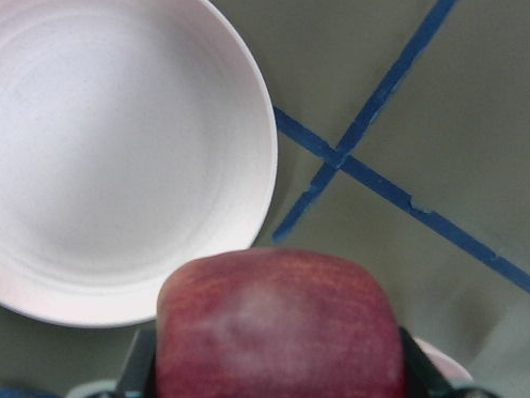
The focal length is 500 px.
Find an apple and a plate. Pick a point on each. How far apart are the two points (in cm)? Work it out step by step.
Apple: at (280, 368), depth ≈ 12.3 cm
Plate: at (82, 128), depth ≈ 27.6 cm
Offset in the image plane ≈ 13.1 cm
Depth offset = 27.6 − 12.3 = 15.3 cm
Distance = √(offset in the image plane² + depth offset²) = √(13.1² + 15.3²) = 20.1 cm
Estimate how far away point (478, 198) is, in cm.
30.7
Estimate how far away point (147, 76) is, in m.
0.269
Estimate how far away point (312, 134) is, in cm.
28.9
